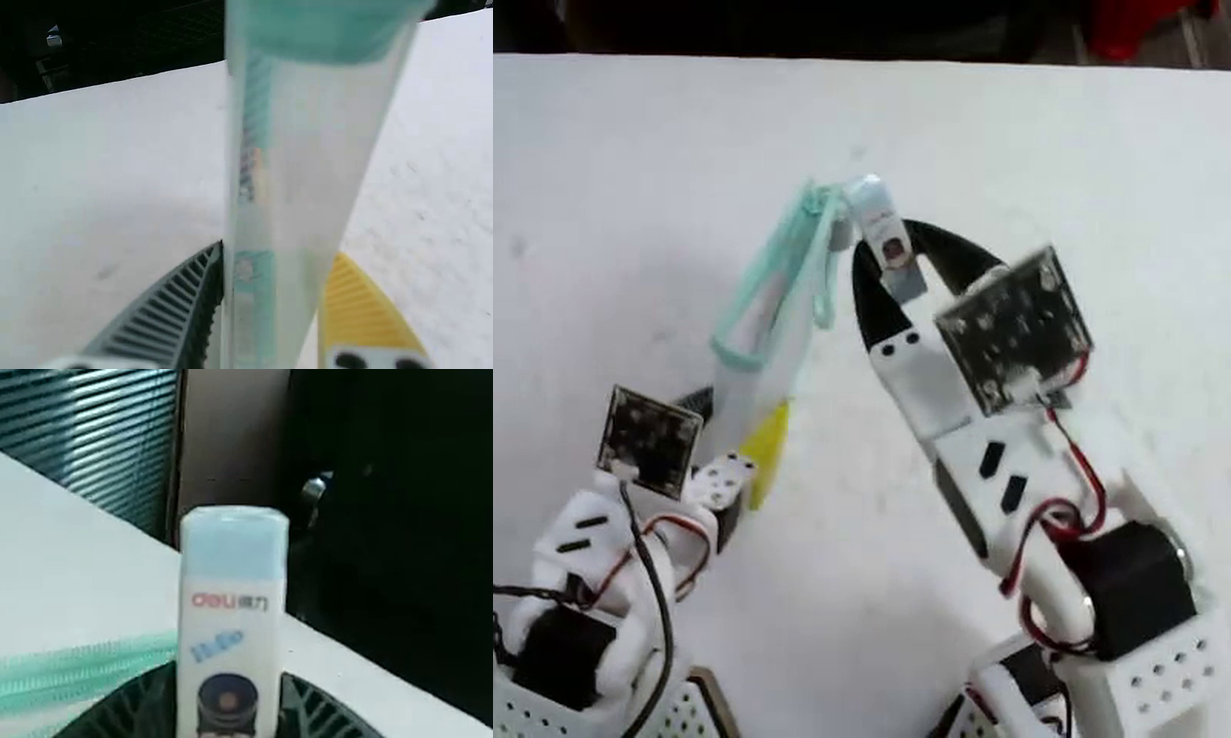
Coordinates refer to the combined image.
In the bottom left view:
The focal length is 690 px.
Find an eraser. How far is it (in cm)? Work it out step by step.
Pixel: (232, 611)
Opposite edges: (177, 691), (278, 694)
Size in the image = sqrt((278 - 177)**2 + (694 - 691)**2) = 101 px
True size ~ 1.8 cm
Depth = focal length * true size / size in the image = 690 * 1.8 / 101 = 12.3 cm
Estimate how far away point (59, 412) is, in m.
1.047
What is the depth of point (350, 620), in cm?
95.7
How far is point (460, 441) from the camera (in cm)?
75.8
